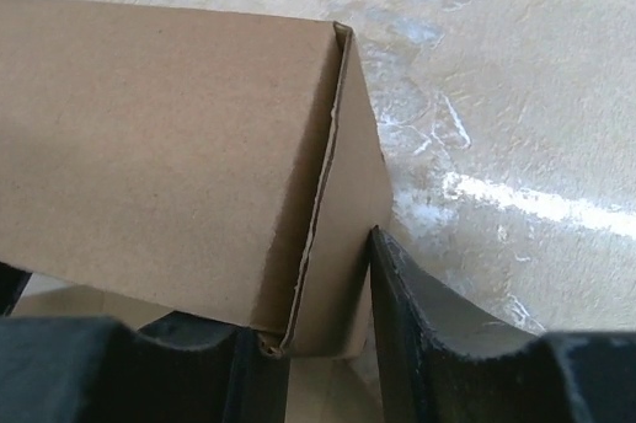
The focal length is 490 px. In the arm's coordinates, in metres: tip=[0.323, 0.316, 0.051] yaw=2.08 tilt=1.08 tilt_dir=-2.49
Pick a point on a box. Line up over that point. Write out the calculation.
Box: at (177, 159)
Where the gripper would land: (332, 240)
Error right in the picture ≈ -0.012 m
Error up in the picture ≈ 0.011 m
Picture right, in the arm's axes = (cos(yaw), sin(yaw)) = (cos(2.08), sin(2.08)) = (-0.487, 0.873)
Picture up, in the arm's axes = (-sin(yaw), cos(yaw)) = (-0.873, -0.487)
Move = error right * picture right + error up * picture up = -0.012 * (-0.487, 0.873) + 0.011 * (-0.873, -0.487) = (-0.004, -0.016) m
Target = tip + move = (0.323, 0.316) + (-0.004, -0.016) = (0.319, 0.300) m
Distance to move = sqrt((-0.004)^2 + (-0.016)^2) = 0.016 m
Lined up already (within 0.02 m)? 0.016 < 0.02, so yes
